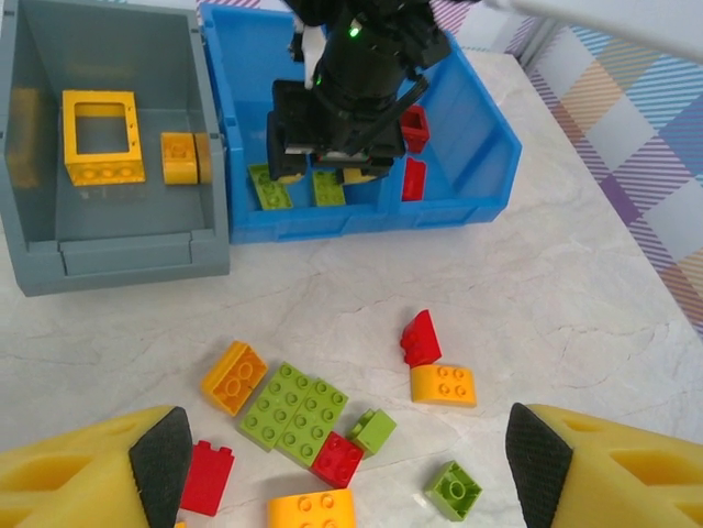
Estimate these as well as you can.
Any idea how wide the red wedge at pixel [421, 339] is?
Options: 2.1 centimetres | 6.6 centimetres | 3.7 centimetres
3.7 centimetres

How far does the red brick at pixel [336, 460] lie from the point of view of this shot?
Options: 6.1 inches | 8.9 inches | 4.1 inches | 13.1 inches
13.1 inches

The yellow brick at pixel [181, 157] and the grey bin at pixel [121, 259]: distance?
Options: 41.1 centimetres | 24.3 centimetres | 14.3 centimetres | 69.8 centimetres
14.3 centimetres

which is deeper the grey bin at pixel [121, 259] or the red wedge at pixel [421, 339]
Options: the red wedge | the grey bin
the red wedge

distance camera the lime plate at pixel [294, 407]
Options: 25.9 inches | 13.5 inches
13.5 inches

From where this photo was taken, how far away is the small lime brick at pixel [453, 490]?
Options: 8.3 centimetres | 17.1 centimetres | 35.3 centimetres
35.3 centimetres

